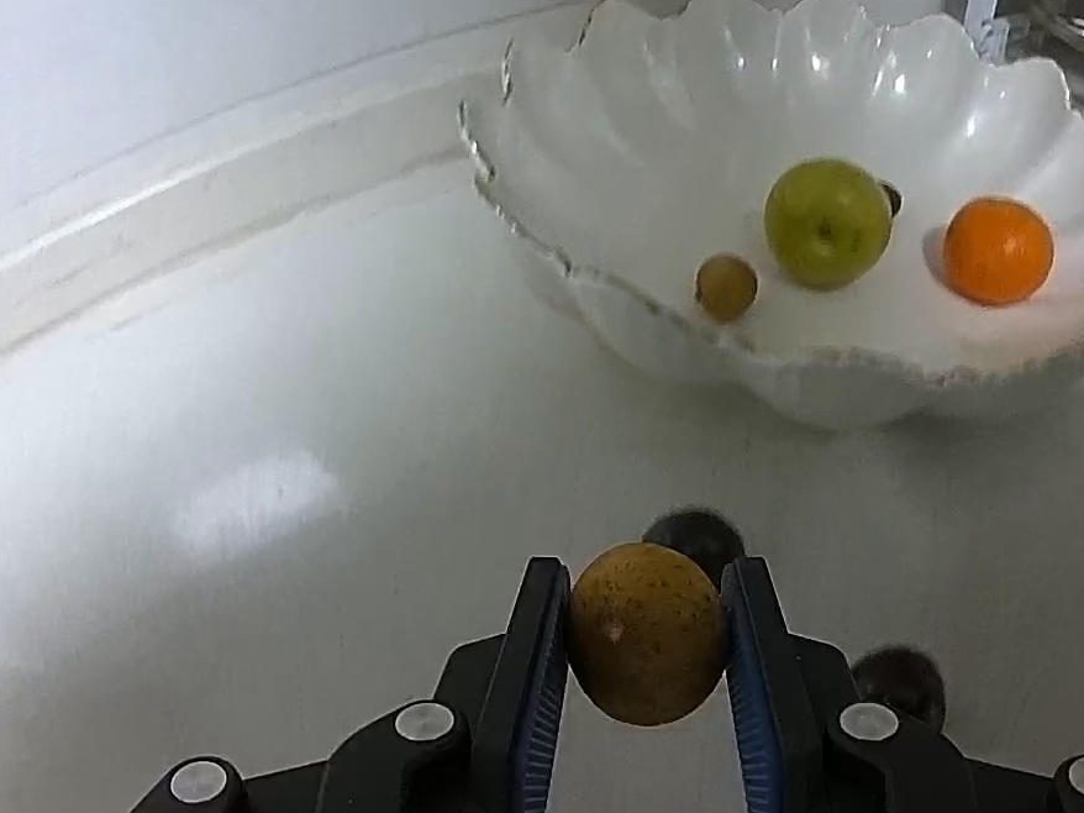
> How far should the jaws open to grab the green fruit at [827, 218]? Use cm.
4.7 cm
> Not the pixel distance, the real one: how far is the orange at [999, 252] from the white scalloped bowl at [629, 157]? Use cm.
17.0 cm
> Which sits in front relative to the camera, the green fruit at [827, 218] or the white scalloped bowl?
the green fruit
